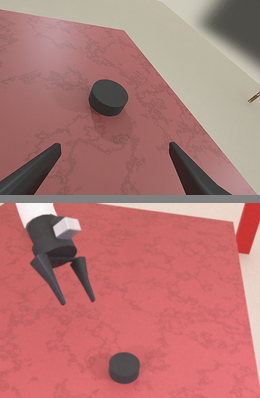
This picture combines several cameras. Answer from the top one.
**Question:** Is the point at [205, 155] less than 0.6 m away from where the picture was taken?
1. Yes 2. No
**Answer:** 1. Yes

**Question:** The cap at [108, 97] is how far from the camera? (in meters) Roughly is fine.
**Answer:** 0.2 m

**Question:** Find the real distance, not the image one, between the cap at [108, 97] and the point at [178, 86].
1. 1.0 m 2. 1.4 m 3. 2.1 m 4. 3.1 m
**Answer:** 3. 2.1 m

**Question:** Estimate how far from the lens the point at [185, 88] is.
1. 4.3 m 2. 2.3 m 3. 0.6 m 4. 1.2 m
**Answer:** 2. 2.3 m

**Question:** Please tell me the depth of the point at [178, 86] as seen from the camera.
1. 4.3 m 2. 1.2 m 3. 2.2 m
**Answer:** 3. 2.2 m

**Question:** depth from camera for the point at [210, 92]
1. 2.5 m 2. 1.1 m
**Answer:** 1. 2.5 m

**Question:** The point at [39, 132] and the point at [183, 88]: which is further from the camera?
1. the point at [39, 132] 2. the point at [183, 88]
**Answer:** 2. the point at [183, 88]

